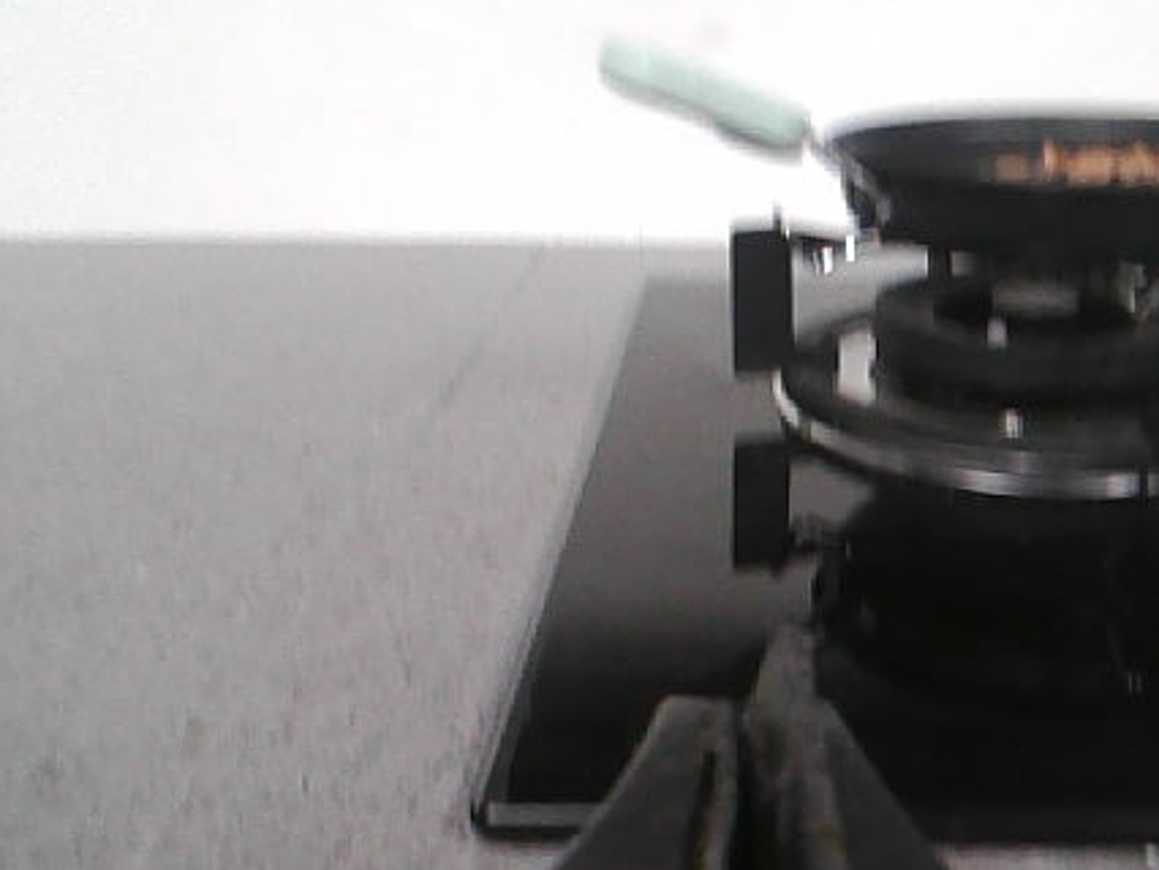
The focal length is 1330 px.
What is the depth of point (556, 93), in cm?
68.8
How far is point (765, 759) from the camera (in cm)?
11.5
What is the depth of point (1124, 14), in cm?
67.3
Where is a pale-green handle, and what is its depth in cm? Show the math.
Pixel: (646, 74)
Endpoints: (603, 55), (808, 136)
Apparent size = √((808 - 603)² + (136 - 55)²) = 220 px
Real size ≈ 6.2 cm
Distance = focal length · real size / apparent size = 1330 · 6.2 / 220 = 37.5 cm
